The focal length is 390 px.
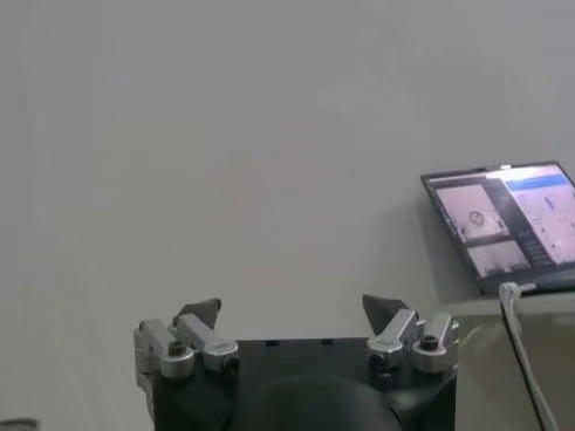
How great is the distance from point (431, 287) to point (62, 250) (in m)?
0.643

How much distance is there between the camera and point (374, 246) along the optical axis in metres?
0.731

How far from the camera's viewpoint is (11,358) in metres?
0.516

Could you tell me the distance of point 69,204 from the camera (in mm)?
603

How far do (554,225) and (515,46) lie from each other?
0.477 meters

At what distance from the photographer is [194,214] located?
657 millimetres

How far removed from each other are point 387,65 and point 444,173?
272mm

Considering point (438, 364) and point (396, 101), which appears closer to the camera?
point (438, 364)

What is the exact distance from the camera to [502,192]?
0.775 meters

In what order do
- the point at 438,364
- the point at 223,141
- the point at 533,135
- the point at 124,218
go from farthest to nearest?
the point at 533,135, the point at 223,141, the point at 124,218, the point at 438,364

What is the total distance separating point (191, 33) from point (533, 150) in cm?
79.1

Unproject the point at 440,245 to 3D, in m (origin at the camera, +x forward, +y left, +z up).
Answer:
(0.768, -0.304, -0.060)

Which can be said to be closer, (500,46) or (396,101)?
(396,101)

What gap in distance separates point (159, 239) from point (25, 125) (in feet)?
0.945

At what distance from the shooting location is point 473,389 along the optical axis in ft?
2.227

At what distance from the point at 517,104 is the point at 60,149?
0.967m

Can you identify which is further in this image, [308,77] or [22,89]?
[308,77]

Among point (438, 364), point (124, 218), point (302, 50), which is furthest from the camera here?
point (302, 50)

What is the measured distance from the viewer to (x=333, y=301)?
68.2cm

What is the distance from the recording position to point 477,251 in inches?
26.81

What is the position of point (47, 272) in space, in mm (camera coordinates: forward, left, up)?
(554, 351, -83)

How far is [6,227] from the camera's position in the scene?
21.90 inches

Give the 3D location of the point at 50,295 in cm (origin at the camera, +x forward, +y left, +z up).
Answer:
(54.7, 34.3, -11.6)
